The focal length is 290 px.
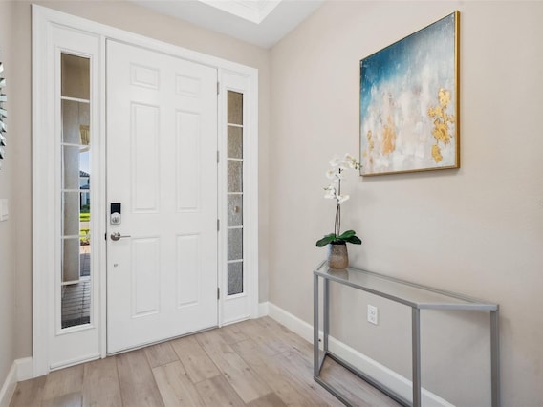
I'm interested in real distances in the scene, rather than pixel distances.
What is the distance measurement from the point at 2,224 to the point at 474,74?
2.56 metres

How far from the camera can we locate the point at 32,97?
183 centimetres

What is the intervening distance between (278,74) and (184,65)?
2.89 ft

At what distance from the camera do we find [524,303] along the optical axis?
1.22 metres

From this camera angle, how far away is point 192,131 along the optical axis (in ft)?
8.04

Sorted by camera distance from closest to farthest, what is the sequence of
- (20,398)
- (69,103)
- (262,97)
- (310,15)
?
(20,398)
(69,103)
(310,15)
(262,97)

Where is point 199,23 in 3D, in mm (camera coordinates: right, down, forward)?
(-614, -1526, 2435)

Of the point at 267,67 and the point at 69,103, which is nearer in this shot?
the point at 69,103

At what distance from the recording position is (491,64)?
1309 millimetres

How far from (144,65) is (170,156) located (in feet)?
2.35

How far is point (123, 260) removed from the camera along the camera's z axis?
2.17 meters

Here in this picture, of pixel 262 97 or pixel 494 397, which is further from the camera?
pixel 262 97

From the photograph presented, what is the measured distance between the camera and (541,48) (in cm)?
117

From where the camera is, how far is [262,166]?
2845mm

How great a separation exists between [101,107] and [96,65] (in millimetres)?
299

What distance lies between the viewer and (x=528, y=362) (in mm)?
1219

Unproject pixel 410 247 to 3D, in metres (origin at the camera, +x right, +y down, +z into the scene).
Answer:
(0.79, 0.25, 1.65)

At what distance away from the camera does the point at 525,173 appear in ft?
3.99

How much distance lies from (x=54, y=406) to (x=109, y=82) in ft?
6.85

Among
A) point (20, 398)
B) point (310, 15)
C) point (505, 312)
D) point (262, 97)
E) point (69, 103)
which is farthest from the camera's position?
point (262, 97)

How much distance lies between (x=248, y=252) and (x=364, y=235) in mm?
1224

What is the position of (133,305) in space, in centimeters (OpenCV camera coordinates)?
(-106, 78, 220)
